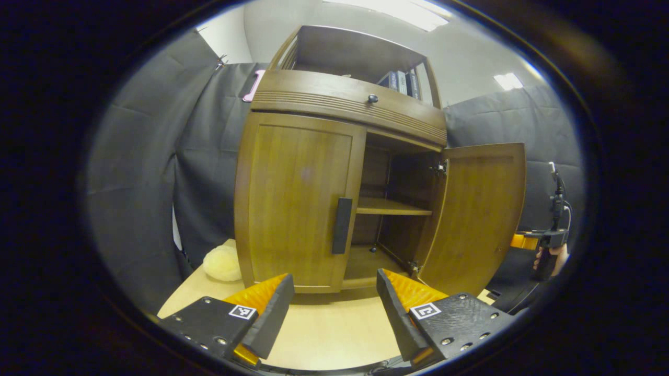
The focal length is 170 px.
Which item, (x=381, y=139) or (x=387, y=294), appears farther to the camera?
(x=381, y=139)

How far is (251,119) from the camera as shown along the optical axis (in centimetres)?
31.5

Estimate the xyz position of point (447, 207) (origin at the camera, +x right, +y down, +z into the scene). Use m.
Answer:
(0.333, 0.055, 0.410)

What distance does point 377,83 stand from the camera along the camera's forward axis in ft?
2.332

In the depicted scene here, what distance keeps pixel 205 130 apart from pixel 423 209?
120.3 cm

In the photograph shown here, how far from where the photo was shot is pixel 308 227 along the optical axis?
386mm

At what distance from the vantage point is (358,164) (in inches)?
15.48

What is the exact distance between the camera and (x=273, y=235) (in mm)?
368

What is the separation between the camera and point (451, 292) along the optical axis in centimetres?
29.8

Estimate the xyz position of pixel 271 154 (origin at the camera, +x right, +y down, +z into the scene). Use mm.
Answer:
(-136, -90, 339)

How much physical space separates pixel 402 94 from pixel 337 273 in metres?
0.648

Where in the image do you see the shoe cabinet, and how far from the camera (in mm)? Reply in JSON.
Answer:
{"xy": [339, 199], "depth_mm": 365}

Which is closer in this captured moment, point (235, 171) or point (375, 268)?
point (235, 171)

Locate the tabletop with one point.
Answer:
(334, 329)

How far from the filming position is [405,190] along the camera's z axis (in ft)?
2.176

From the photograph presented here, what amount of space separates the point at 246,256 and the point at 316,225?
0.694 ft

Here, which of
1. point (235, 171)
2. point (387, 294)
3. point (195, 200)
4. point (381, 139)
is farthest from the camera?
point (195, 200)

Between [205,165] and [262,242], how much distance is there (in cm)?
74.2

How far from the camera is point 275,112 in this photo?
342 millimetres
